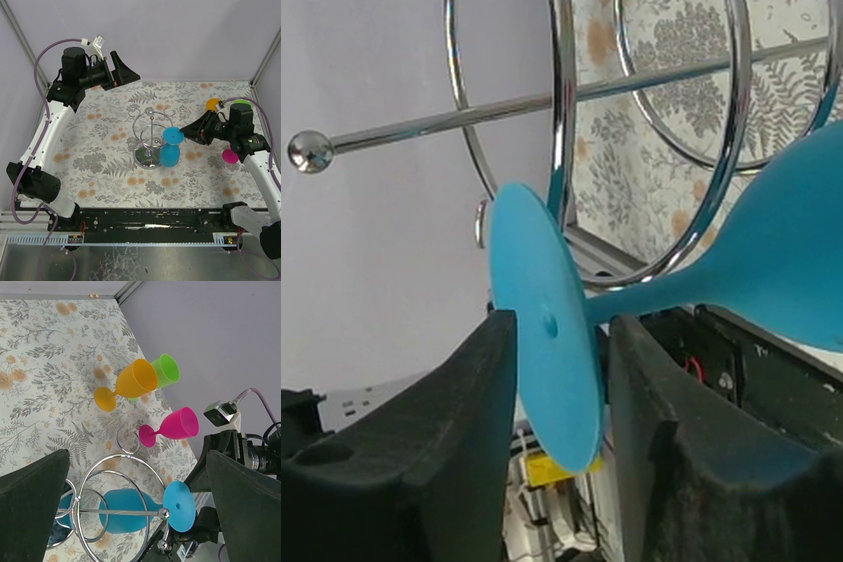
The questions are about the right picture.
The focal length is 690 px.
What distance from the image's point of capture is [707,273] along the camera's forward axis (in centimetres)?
18.9

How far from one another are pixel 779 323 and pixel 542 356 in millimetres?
69

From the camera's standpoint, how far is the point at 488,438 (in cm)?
8.8

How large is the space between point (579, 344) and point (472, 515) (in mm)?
80

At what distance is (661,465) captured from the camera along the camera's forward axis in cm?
6.6

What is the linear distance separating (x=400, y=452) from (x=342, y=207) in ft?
2.614

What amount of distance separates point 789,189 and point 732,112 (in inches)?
1.10

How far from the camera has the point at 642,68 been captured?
2.031ft

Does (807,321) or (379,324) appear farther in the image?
(379,324)

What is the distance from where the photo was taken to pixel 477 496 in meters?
0.080

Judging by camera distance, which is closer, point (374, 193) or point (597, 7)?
point (597, 7)

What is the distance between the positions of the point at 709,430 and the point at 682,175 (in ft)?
1.775

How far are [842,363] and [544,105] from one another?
13.11 inches

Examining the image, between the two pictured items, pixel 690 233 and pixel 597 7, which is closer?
pixel 690 233

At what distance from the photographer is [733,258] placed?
0.191 meters

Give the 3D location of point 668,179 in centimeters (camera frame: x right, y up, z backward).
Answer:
(9.9, 9.4, -62.9)

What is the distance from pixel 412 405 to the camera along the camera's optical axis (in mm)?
93

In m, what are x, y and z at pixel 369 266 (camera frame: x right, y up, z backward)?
(-0.240, 0.018, -0.858)

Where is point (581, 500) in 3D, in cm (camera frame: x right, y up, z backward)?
(3.4, -38.6, -124.1)

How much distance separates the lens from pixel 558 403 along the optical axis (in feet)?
0.583

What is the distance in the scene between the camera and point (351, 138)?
22.0 centimetres

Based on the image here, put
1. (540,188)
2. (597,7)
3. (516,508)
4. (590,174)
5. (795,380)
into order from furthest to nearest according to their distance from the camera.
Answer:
1. (516,508)
2. (540,188)
3. (590,174)
4. (597,7)
5. (795,380)

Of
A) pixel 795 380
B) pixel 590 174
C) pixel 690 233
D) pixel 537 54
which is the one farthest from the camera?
pixel 537 54
